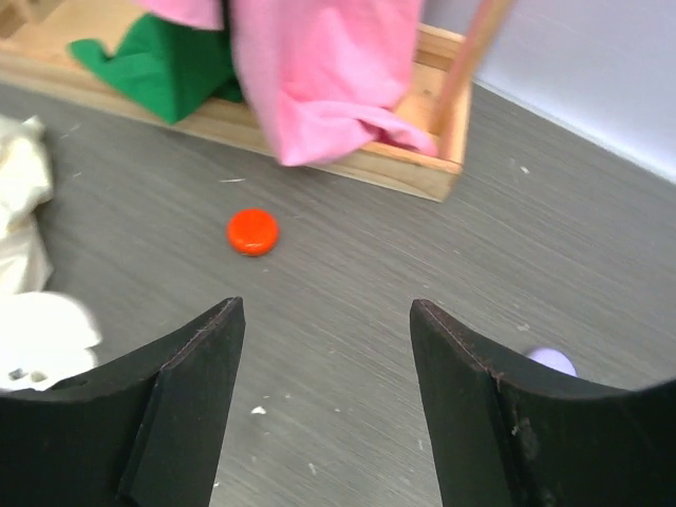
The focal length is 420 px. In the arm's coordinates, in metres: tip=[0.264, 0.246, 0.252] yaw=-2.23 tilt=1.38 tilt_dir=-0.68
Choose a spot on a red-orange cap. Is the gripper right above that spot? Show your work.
Red-orange cap: pixel (251, 231)
Spot straight below the gripper: (294, 412)
Gap right in the image: about -0.050 m
Gap up in the image: about 0.162 m
Image right, in the arm's axes = (cos(yaw), sin(yaw)) = (cos(-2.23), sin(-2.23)) = (-0.612, -0.790)
Image up, in the arm's axes = (-sin(yaw), cos(yaw)) = (0.790, -0.612)
Move = gap right * image right + gap up * image up = -0.050 * (-0.612, -0.790) + 0.162 * (0.790, -0.612) = (0.159, -0.060) m
Target = tip + move = (0.264, 0.246) + (0.159, -0.060) = (0.423, 0.186) m
Length of the move = sqrt(0.159^2 + (-0.060)^2) = 0.170 m
Lined up (within 0.02 m)? 0.170 >= 0.02, so no
